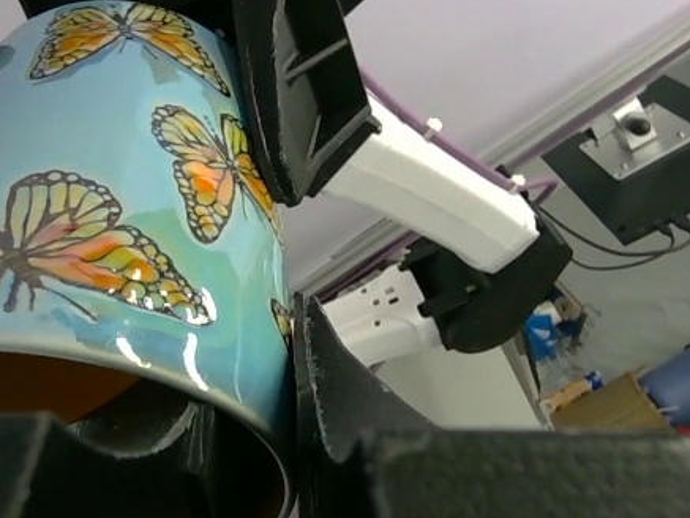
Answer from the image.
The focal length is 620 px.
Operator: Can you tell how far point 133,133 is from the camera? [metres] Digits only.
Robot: 0.12
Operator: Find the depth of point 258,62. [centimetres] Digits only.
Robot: 15
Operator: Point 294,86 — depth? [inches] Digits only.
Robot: 7
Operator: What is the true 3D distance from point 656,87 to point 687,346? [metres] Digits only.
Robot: 2.28
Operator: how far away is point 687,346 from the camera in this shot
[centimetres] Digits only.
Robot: 284
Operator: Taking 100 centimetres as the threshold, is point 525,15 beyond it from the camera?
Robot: No.
